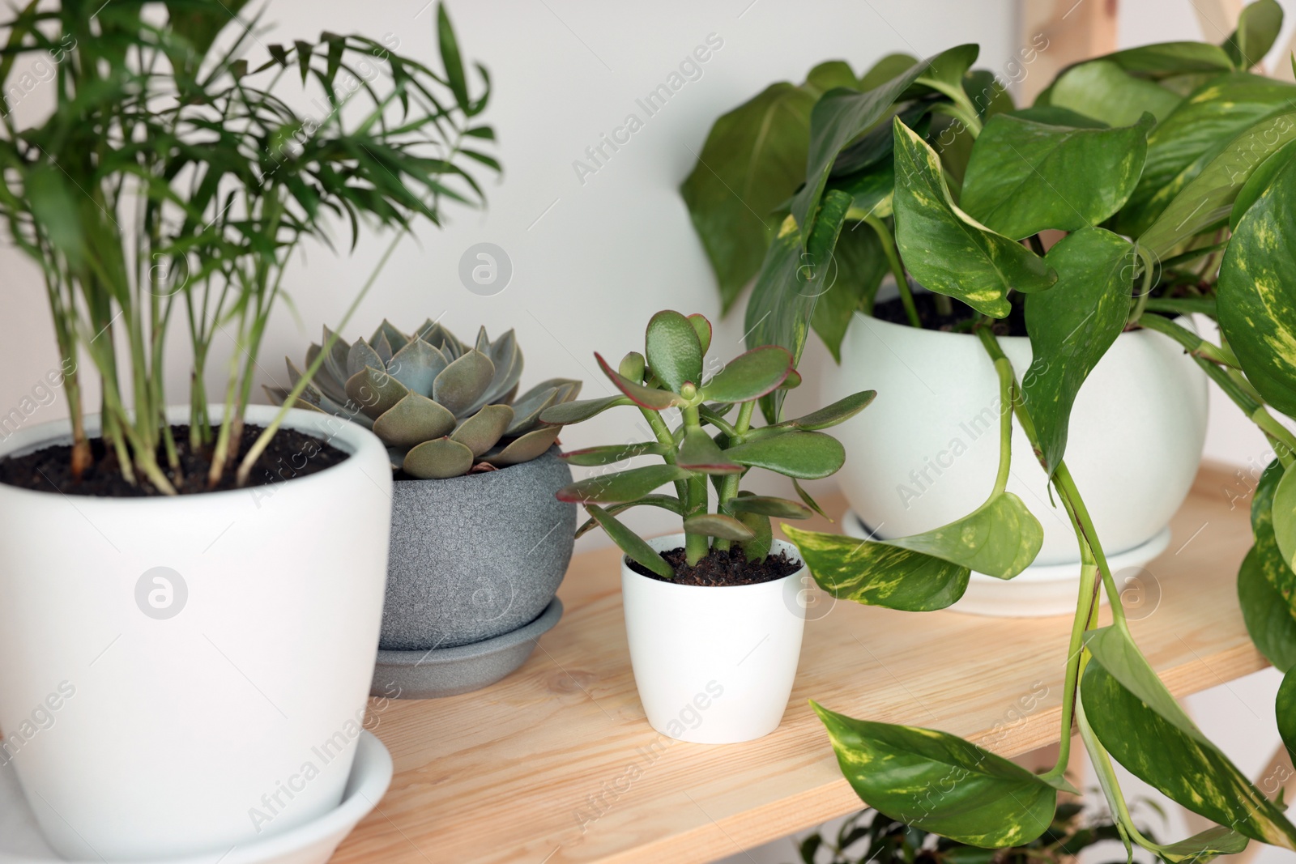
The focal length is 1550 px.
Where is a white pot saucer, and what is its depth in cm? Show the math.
Position in the image: (1043, 583)
Endpoints: (844, 529), (1134, 583)
Size in the image = √((1134 - 844)² + (583 - 529)²) = 295 px
Real size ≈ 14.0 cm
Depth = focal length · real size / size in the image = 1550 · 14.0 / 295 = 73.6 cm
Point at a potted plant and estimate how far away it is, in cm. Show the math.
Position in the image: (719, 552)
Endpoints: (692, 315), (719, 742)
Size in the image = √((719 - 692)² + (742 - 315)²) = 428 px
Real size ≈ 16.8 cm
Depth = focal length · real size / size in the image = 1550 · 16.8 / 428 = 60.8 cm
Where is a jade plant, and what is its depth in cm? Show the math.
Position in the image: (701, 443)
Endpoints: (564, 456), (862, 410)
Size in the image = √((862 - 564)² + (456 - 410)²) = 302 px
Real size ≈ 11.7 cm
Depth = focal length · real size / size in the image = 1550 · 11.7 / 302 = 60.0 cm
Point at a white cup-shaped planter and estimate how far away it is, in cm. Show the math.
Position in the image: (714, 650)
Endpoints: (621, 591), (787, 697)
Size in the image = √((787 - 621)² + (697 - 591)²) = 197 px
Real size ≈ 7.7 cm
Depth = focal length · real size / size in the image = 1550 · 7.7 / 197 = 60.6 cm
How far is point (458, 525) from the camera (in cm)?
62.5
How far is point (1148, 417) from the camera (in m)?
0.695
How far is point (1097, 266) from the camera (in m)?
0.583
